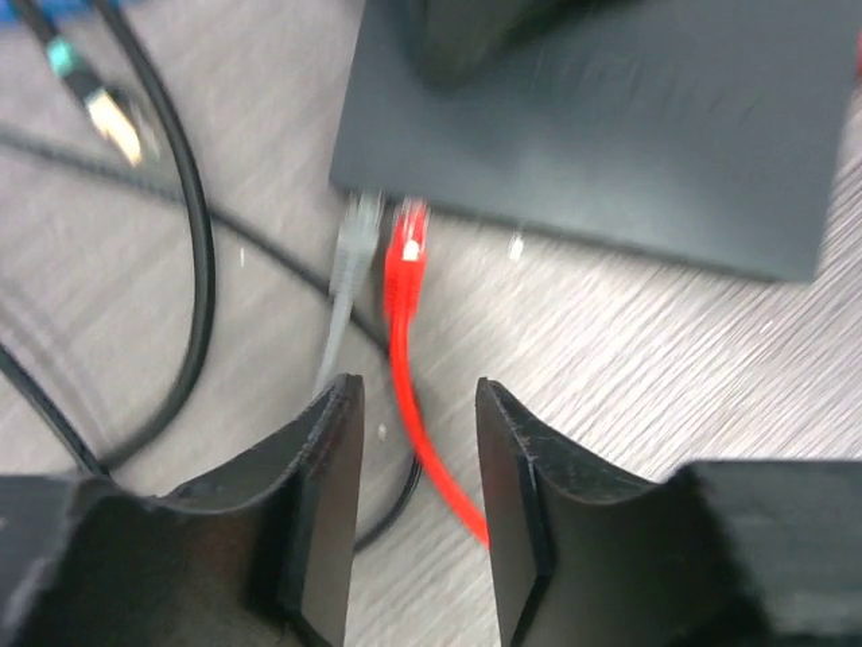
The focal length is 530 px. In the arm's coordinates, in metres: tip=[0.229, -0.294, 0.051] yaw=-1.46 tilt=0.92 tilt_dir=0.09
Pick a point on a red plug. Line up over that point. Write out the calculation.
Red plug: pixel (408, 250)
Spot straight below the gripper: (418, 383)
Gap right in the image ~ -0.003 m
Gap up in the image ~ 0.044 m
Image right, in the arm's axes = (cos(yaw), sin(yaw)) = (cos(-1.46), sin(-1.46)) = (0.111, -0.994)
Image up, in the arm's axes = (-sin(yaw), cos(yaw)) = (0.994, 0.111)
Move = gap right * image right + gap up * image up = -0.003 * (0.111, -0.994) + 0.044 * (0.994, 0.111) = (0.043, 0.008) m
Goal = tip + move = (0.229, -0.294) + (0.043, 0.008) = (0.272, -0.286) m
Length of the move = sqrt(0.043**2 + 0.008**2) = 0.044 m
Lined up to begin with (within 0.02 m)? 0.044 >= 0.02, so no
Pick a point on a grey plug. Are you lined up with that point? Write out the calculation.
Grey plug: pixel (360, 232)
Spot straight below the gripper: (418, 383)
Gap right in the image ~ -0.020 m
Gap up in the image ~ 0.050 m
Image right, in the arm's axes = (cos(yaw), sin(yaw)) = (cos(-1.46), sin(-1.46)) = (0.111, -0.994)
Image up, in the arm's axes = (-sin(yaw), cos(yaw)) = (0.994, 0.111)
Move = gap right * image right + gap up * image up = -0.020 * (0.111, -0.994) + 0.050 * (0.994, 0.111) = (0.047, 0.025) m
Goal = tip + move = (0.229, -0.294) + (0.047, 0.025) = (0.276, -0.269) m
Length of the move = sqrt(0.047**2 + 0.025**2) = 0.053 m
Lined up (within 0.02 m)? 0.053 >= 0.02, so no
